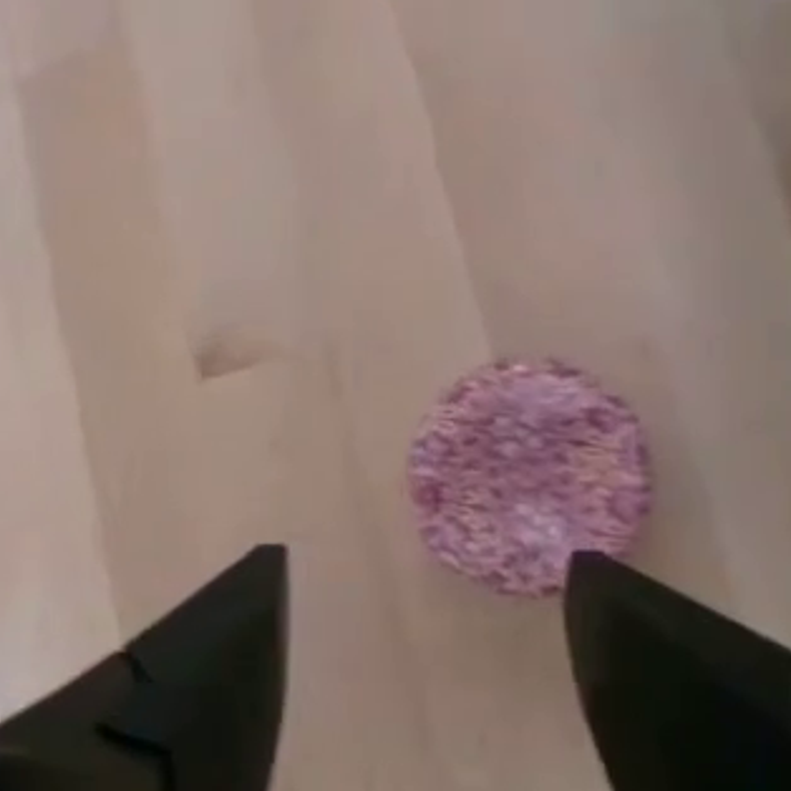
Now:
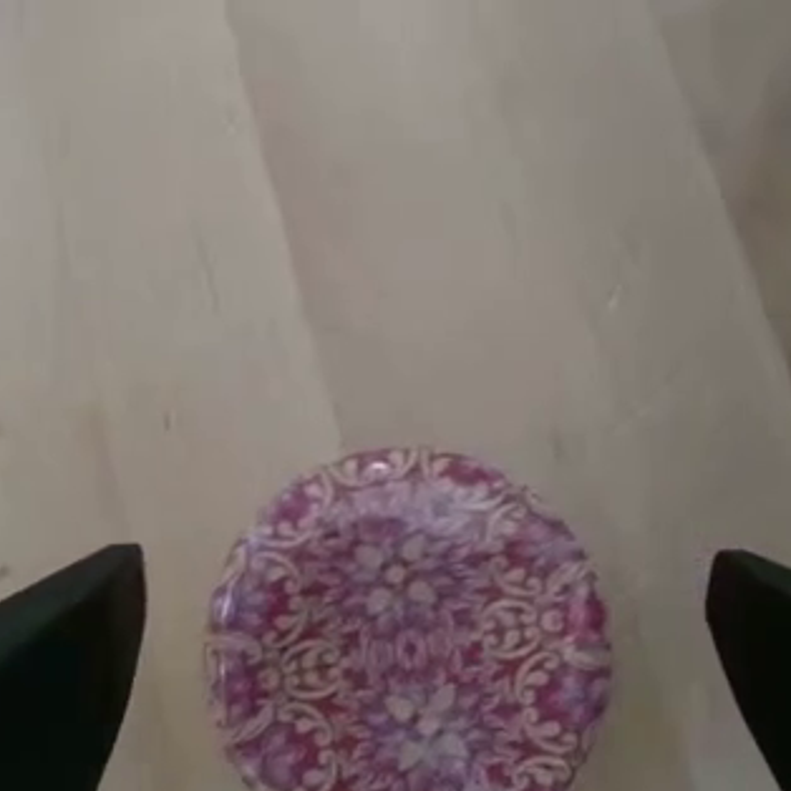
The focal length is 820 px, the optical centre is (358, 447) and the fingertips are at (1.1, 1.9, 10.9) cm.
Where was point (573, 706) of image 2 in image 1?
[627, 509]
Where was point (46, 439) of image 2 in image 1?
[302, 358]
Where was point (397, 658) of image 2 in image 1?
[521, 481]
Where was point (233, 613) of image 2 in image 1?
[423, 455]
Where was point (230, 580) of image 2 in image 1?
[421, 436]
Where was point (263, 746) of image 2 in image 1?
[442, 530]
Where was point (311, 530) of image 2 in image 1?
[467, 407]
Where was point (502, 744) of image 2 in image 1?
[583, 530]
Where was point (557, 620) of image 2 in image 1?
[619, 458]
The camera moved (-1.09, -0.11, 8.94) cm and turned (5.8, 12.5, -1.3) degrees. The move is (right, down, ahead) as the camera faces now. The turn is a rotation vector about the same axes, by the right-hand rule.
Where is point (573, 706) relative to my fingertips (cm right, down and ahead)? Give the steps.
In image 1: (627, 509)
Lens distortion: small
Without the rotation = (627, 509) rotated by (-5.8, -12.5, 1.3) degrees = (439, 593)
Disparity in x = 439 - 573 = -134 px
Pixels from centre = 439 - 358 = 81 px
Depth = (focal length * move right - pixels from centre * move ahead) / disparity = (820 * (-1.09) - 81 * 8.94) / (-134) = (-893.8 - 724.14) / (-134) = -1617.94 / (-134) = 12.1 cm
Right of the camera = (x - centre x) * depth / focal length = (573 - 358) * 12.1 / 820 = 3.2 cm
Down from the camera = (y - centre y) * depth / focal length = (706 - 447) * 12.1 / 820 = 3.8 cm
Offset = (right, down, depth) - fingertips = (3.2, 3.8, 12.1) - (1.1, 1.9, 10.9) = (2.1, 1.9, 1.2) cm
Between the fingers? no
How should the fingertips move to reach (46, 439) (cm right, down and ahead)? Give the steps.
In image 1: (302, 358)
Lens distortion: small
Without the rotation = (302, 358) rotated by (-5.8, -12.5, 1.3) degrees = (119, 436)
Disparity in x = 119 - 46 = 73 px
Pixels from centre = 119 - 358 = -239 px
Depth = (focal length * move right - pixels from centre * move ahead) / disparity = (820 * (-1.09) - (-239) * 8.94) / 73 = (-893.8 - (-2136.66)) / 73 = 1242.86 / 73 = 17.0 cm
Right of the camera = (x - centre x) * depth / focal length = (46 - 358) * 17.0 / 820 = -6.5 cm
Down from the camera = (y - centre y) * depth / focal length = (439 - 447) * 17.0 / 820 = -0.2 cm
Offset = (right, down, depth) - fingertips = (-6.5, -0.2, 17.0) - (1.1, 1.9, 10.9) = (-7.6, -2.1, 6.1) cm
Between the fingers? no
